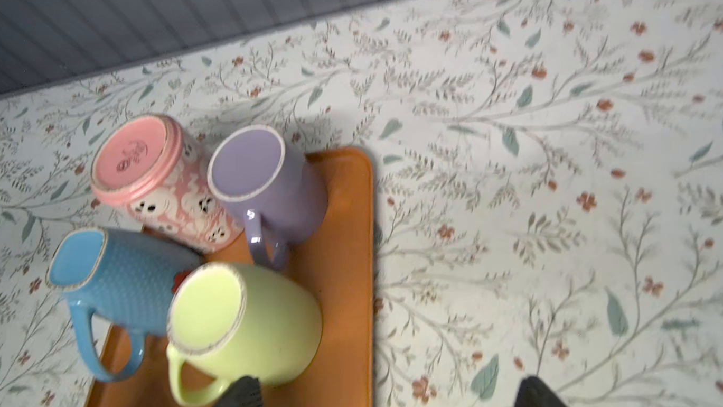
the orange tray distance to camera ... 29.0 centimeters
the purple mug at (268, 188) width across ... 7.9 centimeters
depth at the purple mug at (268, 188) ... 29.4 centimeters
3D distance between the purple mug at (268, 188) and the orange tray at (328, 399) ... 16.9 centimeters
